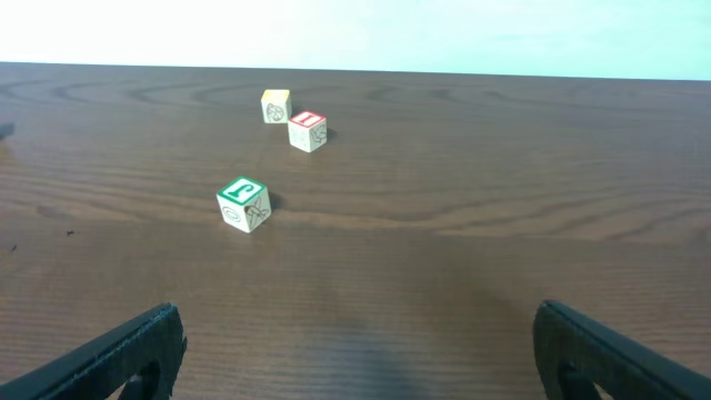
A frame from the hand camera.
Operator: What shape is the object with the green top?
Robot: A cube.
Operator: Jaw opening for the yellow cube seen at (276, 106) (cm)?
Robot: 3.4 centimeters
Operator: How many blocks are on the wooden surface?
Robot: There are three blocks on the surface.
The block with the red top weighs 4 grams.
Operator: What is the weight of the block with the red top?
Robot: 4 grams.
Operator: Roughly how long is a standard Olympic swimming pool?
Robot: A standard Olympic swimming pool is 50 metres long.
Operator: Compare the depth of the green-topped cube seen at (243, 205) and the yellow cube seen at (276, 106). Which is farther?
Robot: the yellow cube
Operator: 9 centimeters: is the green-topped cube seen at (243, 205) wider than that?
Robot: no
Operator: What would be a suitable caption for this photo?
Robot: A robot gripper's view of small toy blocks on a dark wooden tabletop.
